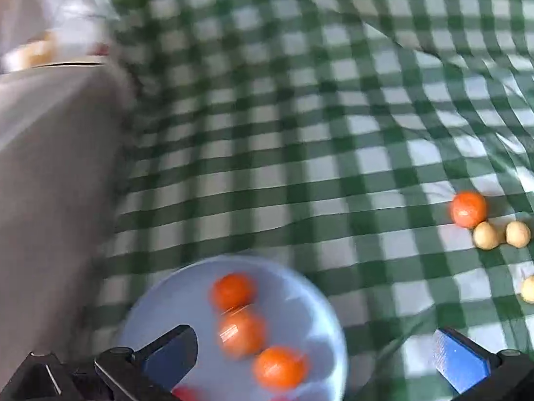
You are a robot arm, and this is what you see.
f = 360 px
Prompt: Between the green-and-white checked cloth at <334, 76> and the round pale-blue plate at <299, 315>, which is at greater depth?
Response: the green-and-white checked cloth

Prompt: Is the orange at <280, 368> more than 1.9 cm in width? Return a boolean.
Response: true

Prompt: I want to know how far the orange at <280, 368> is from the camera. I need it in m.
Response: 0.254 m

